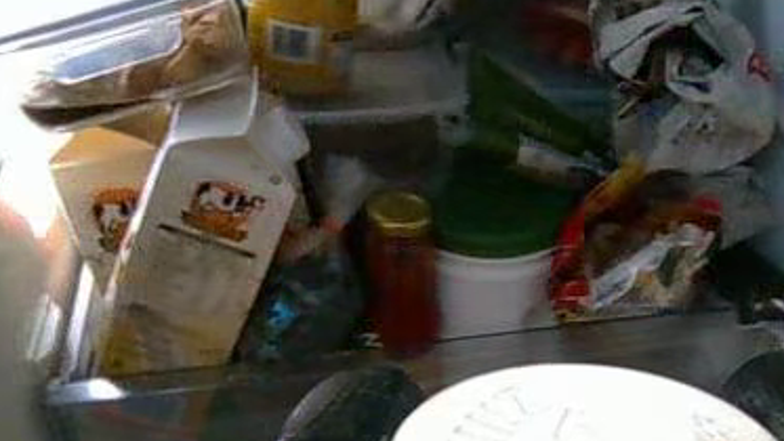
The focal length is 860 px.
Determine the length of the bottle at [402, 261]. -> My estimate is 0.103 meters.
Planning a pinch grasp on the bottle at [402, 261]: how wide is it? -> About 0.040 meters across.
